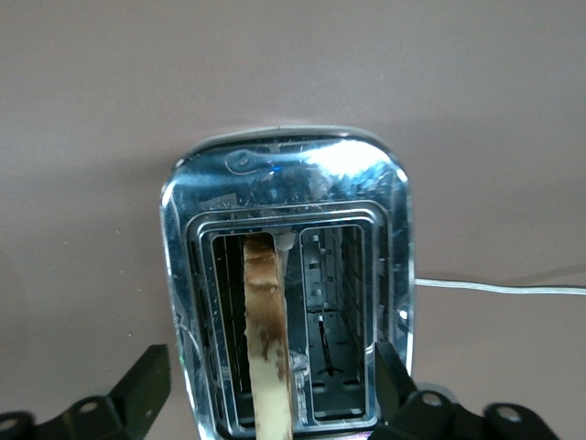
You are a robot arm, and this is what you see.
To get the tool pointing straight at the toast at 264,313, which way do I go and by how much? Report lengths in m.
Left 0.004 m, up 0.014 m
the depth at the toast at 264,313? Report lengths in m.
Approximately 0.172 m
